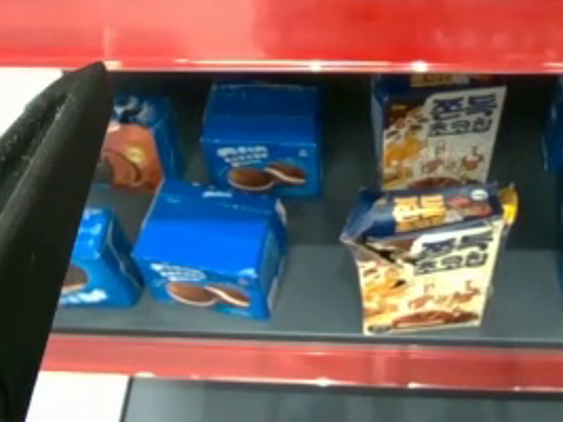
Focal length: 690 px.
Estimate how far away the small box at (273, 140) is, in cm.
60.1
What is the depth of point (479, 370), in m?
0.568
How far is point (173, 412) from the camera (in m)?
0.859
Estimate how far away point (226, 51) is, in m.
0.246
